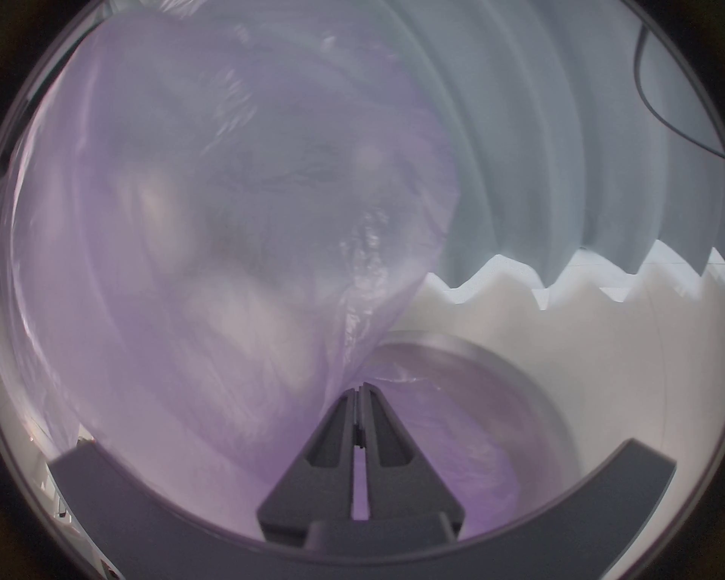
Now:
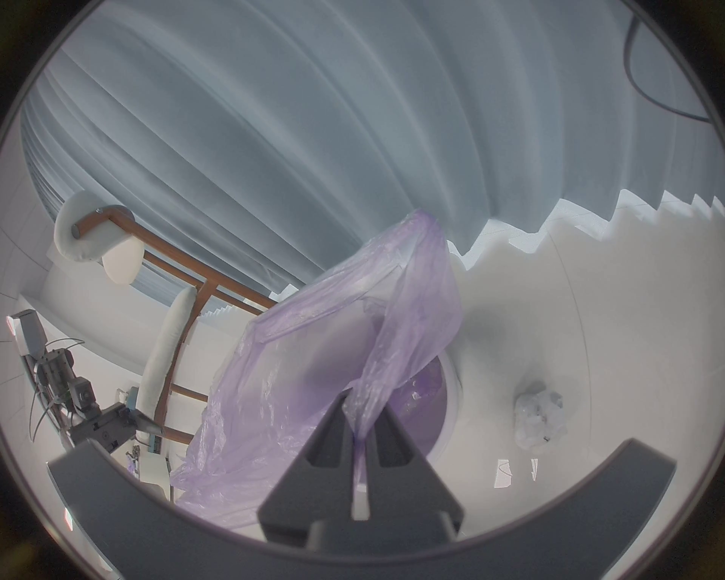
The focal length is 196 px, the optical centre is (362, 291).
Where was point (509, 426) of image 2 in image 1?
out of view
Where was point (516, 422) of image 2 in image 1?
out of view
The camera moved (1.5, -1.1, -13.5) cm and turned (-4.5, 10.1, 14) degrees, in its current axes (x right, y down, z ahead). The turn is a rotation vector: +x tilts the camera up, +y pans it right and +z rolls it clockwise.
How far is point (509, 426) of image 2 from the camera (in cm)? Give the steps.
In image 1: out of view, so can't triangulate
Depth ≈ 24.4 cm
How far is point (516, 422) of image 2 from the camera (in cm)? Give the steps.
In image 1: out of view, so can't triangulate
Depth ≈ 23.6 cm
